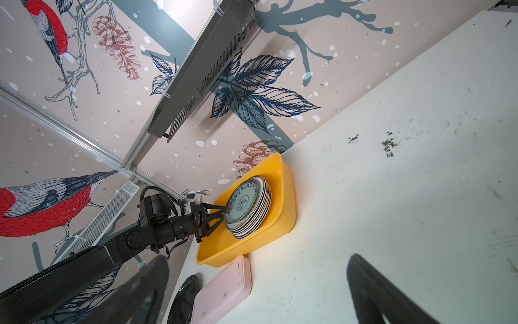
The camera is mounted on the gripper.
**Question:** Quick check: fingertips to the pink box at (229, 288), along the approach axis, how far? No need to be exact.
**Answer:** Looks like 0.19 m.

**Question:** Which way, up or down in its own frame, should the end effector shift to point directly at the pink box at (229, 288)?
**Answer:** In gripper coordinates, the vertical direction toward the pink box at (229, 288) is down.

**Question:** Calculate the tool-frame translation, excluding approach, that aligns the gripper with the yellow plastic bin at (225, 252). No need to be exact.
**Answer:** Shift 0.08 m to the left and 0.31 m down.

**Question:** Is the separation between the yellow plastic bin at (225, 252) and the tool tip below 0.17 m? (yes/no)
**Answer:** No.

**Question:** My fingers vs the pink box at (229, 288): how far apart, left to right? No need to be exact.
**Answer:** I'd say 0.06 m to the left.

